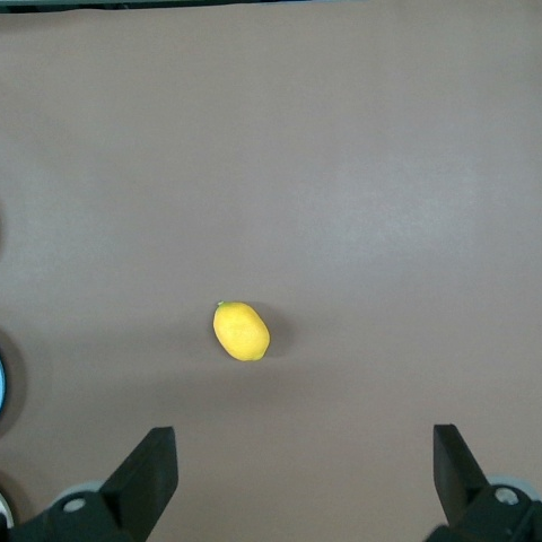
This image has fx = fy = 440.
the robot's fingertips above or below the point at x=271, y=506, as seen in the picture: above
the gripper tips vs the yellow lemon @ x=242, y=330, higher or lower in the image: lower
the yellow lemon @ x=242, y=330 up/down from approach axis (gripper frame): down by 6 cm
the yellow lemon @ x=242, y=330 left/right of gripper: left
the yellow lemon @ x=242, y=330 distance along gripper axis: 40 cm
